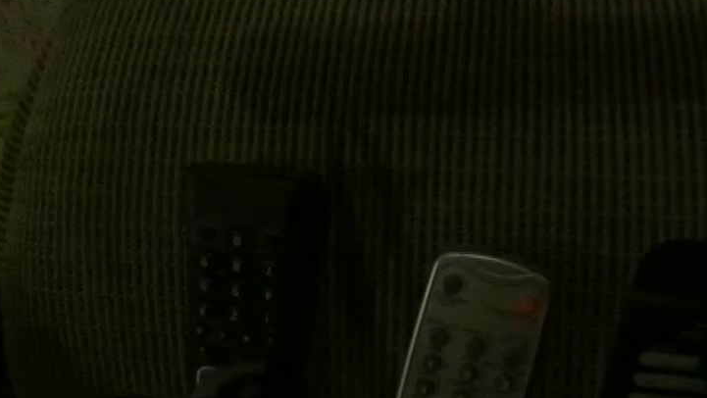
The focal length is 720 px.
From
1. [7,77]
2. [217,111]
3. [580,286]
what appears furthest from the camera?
[7,77]

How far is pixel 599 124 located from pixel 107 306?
221 mm

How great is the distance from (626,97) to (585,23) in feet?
0.125

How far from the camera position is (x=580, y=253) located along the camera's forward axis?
0.268 meters

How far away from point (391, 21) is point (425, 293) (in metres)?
0.121

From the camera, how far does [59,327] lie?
328mm

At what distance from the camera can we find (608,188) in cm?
26.9

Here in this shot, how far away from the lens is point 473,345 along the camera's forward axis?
0.856ft

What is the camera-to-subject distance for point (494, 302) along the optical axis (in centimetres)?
26.0

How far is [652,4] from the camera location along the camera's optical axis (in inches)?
11.51

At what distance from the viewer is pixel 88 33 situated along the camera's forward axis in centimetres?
34.2

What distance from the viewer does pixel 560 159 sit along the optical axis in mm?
274

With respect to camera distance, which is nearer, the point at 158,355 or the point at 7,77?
the point at 158,355

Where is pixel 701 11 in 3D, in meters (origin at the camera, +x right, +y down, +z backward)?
(0.140, -0.075, -0.287)

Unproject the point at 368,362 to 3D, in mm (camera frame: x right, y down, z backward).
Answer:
(6, 67, -291)

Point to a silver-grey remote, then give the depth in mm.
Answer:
(477,356), 261 mm

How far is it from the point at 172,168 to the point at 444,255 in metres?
0.125
